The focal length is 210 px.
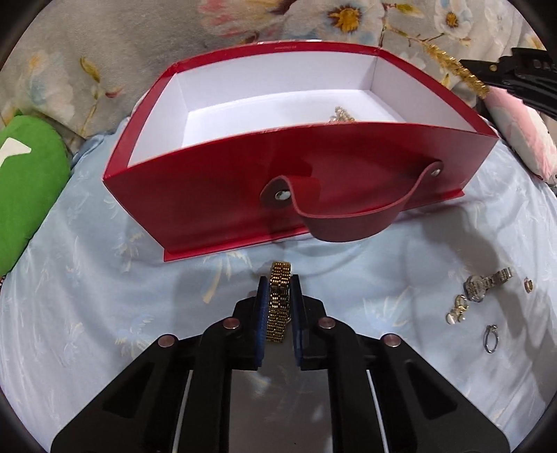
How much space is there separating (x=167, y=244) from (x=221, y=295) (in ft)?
0.18

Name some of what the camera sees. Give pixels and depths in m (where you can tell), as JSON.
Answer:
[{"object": "light blue sheet", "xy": [104, 296], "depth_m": 0.131}, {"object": "floppy strap handle", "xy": [352, 220], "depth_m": 0.096}, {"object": "ring", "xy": [491, 334]}, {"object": "gold link band", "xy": [279, 300]}, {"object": "small watch", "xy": [486, 284]}]

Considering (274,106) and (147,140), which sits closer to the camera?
(147,140)

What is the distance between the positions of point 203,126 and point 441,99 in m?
0.31

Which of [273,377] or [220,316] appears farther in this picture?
[220,316]

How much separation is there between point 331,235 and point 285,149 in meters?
0.05

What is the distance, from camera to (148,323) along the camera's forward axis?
121 mm

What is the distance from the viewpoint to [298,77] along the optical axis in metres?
0.27

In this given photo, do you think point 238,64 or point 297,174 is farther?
point 238,64

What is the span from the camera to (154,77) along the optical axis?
0.894ft

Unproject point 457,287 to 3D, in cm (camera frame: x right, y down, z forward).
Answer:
(14.5, 5.0, 12.3)

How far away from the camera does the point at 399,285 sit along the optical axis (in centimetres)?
13.1

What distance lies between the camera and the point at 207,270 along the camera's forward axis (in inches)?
5.68

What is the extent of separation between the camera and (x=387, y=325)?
116 millimetres

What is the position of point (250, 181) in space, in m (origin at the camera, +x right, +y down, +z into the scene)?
(-0.015, -0.024, 0.111)

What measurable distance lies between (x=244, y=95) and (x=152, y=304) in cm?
29.9

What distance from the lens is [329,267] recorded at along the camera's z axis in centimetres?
14.2

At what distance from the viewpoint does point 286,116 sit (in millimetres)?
253
